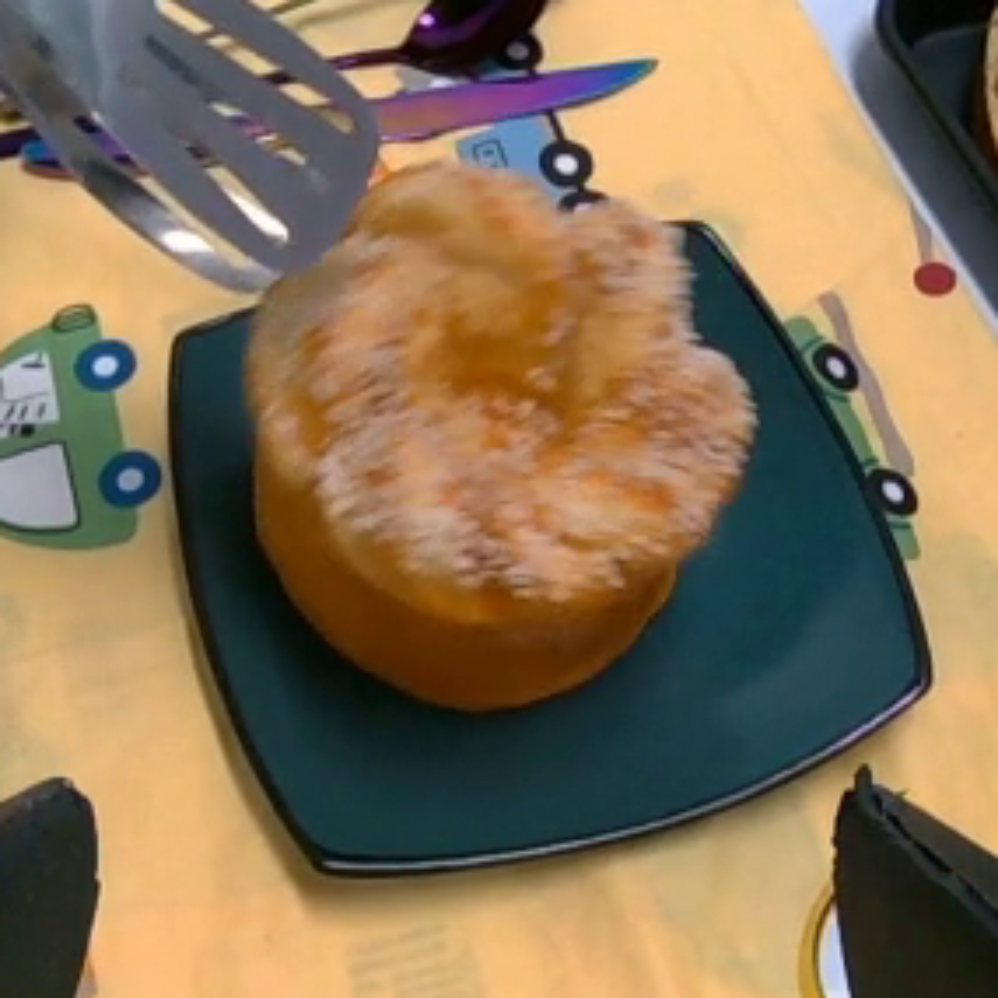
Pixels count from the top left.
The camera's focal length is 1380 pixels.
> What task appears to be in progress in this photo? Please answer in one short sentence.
A baked item appears to be being served onto a plate with a slotted spatula.
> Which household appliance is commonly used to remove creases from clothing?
An iron
> What would you say the width of the bread at (495, 435) is? Write numbers in words.
eleven centimetres
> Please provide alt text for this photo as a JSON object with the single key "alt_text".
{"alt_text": "A round golden-brown baked item on a dark square plate, with a slotted metal utensil beside it, on a yellow surface printed with cartoon vehicles."}
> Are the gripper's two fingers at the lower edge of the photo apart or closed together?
Apart
